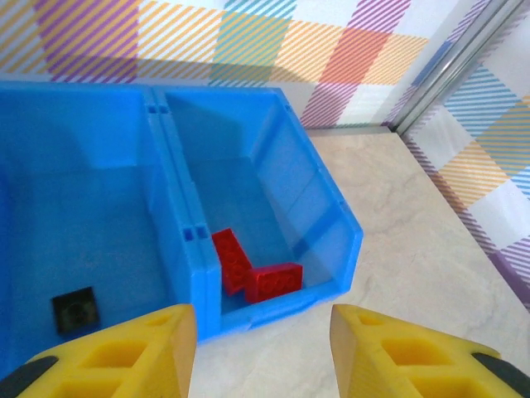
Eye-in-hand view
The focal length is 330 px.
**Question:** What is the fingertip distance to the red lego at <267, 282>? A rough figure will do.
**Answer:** 231 millimetres

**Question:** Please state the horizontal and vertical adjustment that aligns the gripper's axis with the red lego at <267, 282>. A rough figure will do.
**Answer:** right by 7 millimetres; down by 140 millimetres

